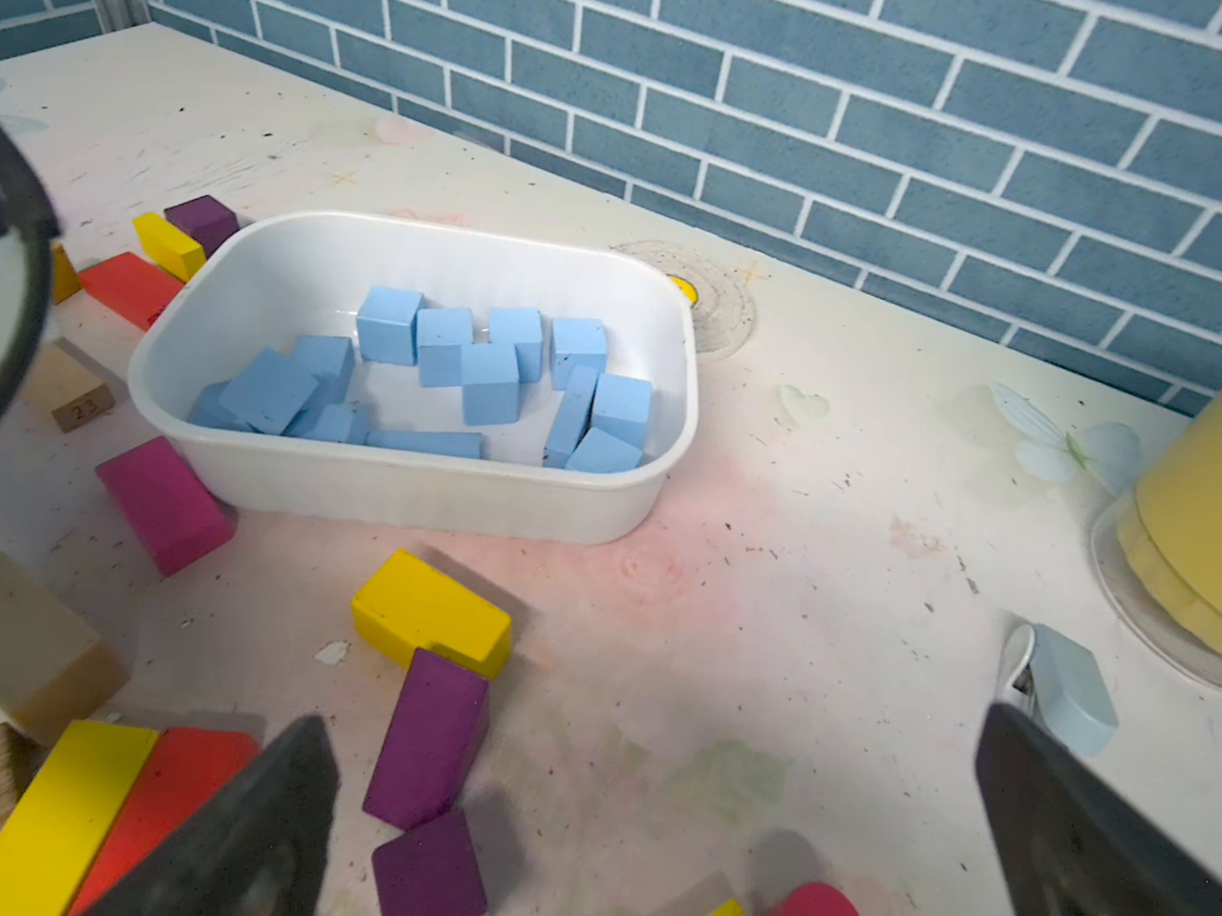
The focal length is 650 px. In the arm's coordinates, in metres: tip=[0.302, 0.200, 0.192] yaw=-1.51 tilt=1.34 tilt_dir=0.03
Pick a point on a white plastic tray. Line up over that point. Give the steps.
White plastic tray: pixel (406, 507)
Where the gripper would land: below the image
Gap right in the image: about -0.087 m
Gap up in the image: about 0.149 m
Image right, in the arm's axes = (cos(yaw), sin(yaw)) = (cos(-1.51), sin(-1.51)) = (0.061, -0.998)
Image up, in the arm's axes = (-sin(yaw), cos(yaw)) = (0.998, 0.061)
Move = gap right * image right + gap up * image up = -0.087 * (0.061, -0.998) + 0.149 * (0.998, 0.061) = (0.143, 0.096) m
Target = tip + move = (0.302, 0.200) + (0.143, 0.096) = (0.445, 0.296) m
Length of the move = sqrt(0.143^2 + 0.096^2) = 0.172 m
Lined up to begin with (within 0.02 m)? 0.172 >= 0.02, so no
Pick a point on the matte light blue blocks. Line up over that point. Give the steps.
Matte light blue blocks: pixel (446, 361)
Where the gripper would land: below the image
Gap right in the image: about -0.091 m
Gap up in the image: about 0.246 m
Image right, in the arm's axes = (cos(yaw), sin(yaw)) = (cos(-1.51), sin(-1.51)) = (0.061, -0.998)
Image up, in the arm's axes = (-sin(yaw), cos(yaw)) = (0.998, 0.061)
Move = gap right * image right + gap up * image up = -0.091 * (0.061, -0.998) + 0.246 * (0.998, 0.061) = (0.240, 0.106) m
Target = tip + move = (0.302, 0.200) + (0.240, 0.106) = (0.542, 0.306) m
Length of the move = sqrt(0.240^2 + 0.106^2) = 0.262 m
Lined up to begin with (within 0.02 m)? 0.262 >= 0.02, so no
